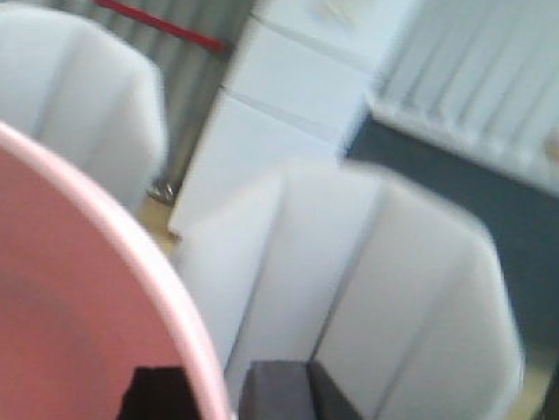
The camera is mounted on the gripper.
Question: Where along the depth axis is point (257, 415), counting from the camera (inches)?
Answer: Roughly 3.8 in.

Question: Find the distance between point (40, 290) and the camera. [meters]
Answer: Roughly 0.140 m.

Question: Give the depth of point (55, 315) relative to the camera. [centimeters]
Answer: Roughly 14.1 cm.

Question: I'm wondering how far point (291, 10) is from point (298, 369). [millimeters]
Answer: Roughly 2864 mm.

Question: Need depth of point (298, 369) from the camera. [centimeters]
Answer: Roughly 11.0 cm.

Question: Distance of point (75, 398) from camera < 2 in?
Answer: Nope.

